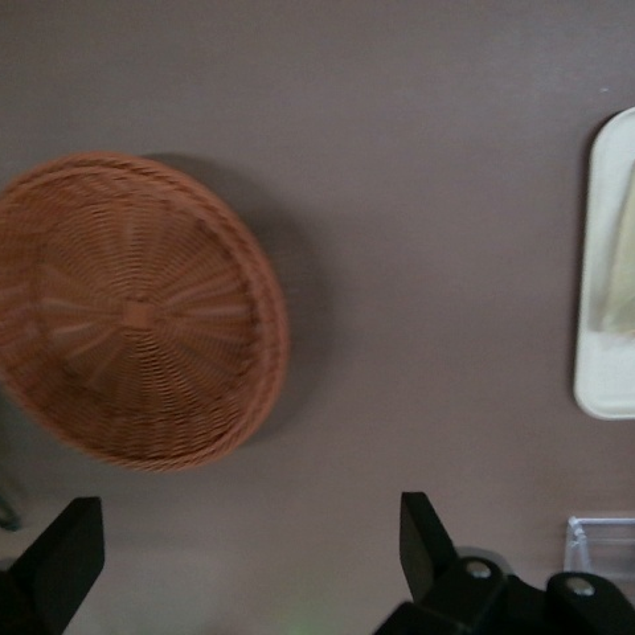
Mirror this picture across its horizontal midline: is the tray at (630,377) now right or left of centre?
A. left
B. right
B.
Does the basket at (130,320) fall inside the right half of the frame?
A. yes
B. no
B.
